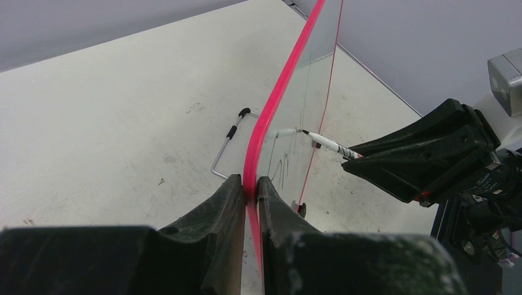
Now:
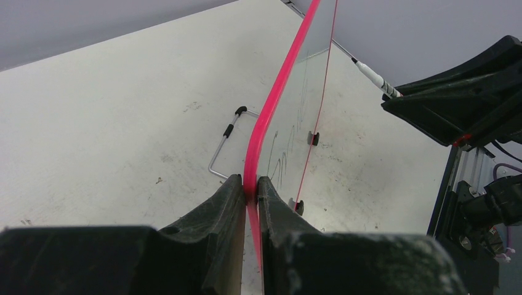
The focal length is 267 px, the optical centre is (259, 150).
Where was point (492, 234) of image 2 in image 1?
[495, 239]
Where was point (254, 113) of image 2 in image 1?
[257, 114]
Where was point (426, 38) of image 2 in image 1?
[430, 41]
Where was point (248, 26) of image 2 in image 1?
[252, 28]
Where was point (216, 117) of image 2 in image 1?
[219, 118]
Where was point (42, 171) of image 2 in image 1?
[45, 171]
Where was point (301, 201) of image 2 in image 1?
[303, 203]
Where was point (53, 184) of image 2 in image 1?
[56, 184]
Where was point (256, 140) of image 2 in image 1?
moved
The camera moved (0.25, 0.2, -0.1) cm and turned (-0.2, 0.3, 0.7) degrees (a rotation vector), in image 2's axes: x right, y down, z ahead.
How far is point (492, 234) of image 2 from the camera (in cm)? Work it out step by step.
Match in image 1: (495, 239)
Lens distortion: small
With the camera's turn undone = (495, 239) rotated by (0.2, -0.3, -0.7) degrees = (493, 235)
Shift in x = 493 - 492 = 1 px, too small to triangulate
Depth ≈ 57.7 cm
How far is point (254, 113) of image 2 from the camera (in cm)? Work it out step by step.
Match in image 1: (257, 114)
Lens distortion: small
With the camera's turn undone = (257, 114) rotated by (0.2, -0.3, -0.7) degrees = (255, 113)
Shift in x = 255 - 254 = 1 px, too small to triangulate
Depth ≈ 52.6 cm
